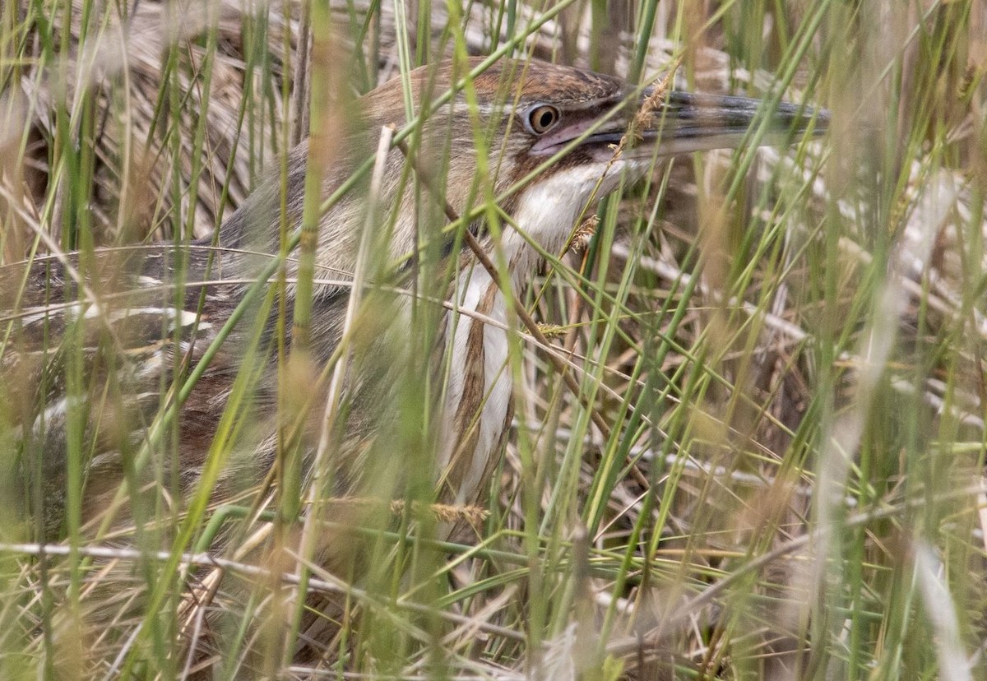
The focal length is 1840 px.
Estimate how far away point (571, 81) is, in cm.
65.4
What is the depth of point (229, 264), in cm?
63.2
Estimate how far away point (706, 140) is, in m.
0.626
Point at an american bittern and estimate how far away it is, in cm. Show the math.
Pixel: (196, 291)
Edge pixels: (24, 445), (823, 113)
Size in the image = sqrt((823 - 24)^2 + (445 - 113)^2) = 865 px
Actual size ≈ 29.0 cm
Distance from the camera = focal length * actual size / size in the image = 1840 * 29.0 / 865 = 61.7 cm
